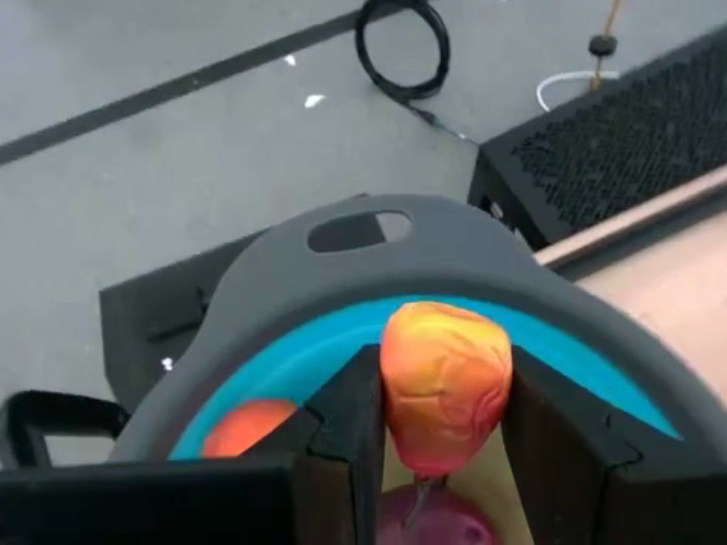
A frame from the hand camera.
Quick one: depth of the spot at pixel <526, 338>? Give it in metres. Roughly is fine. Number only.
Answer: 0.16
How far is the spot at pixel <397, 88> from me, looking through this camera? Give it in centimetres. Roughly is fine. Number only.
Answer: 144
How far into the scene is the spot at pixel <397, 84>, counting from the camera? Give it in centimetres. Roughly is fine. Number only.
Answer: 145
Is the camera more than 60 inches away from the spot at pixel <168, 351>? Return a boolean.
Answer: false
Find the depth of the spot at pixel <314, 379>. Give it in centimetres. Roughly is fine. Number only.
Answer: 18
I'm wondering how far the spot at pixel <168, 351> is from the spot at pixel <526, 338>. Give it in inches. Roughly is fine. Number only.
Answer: 26
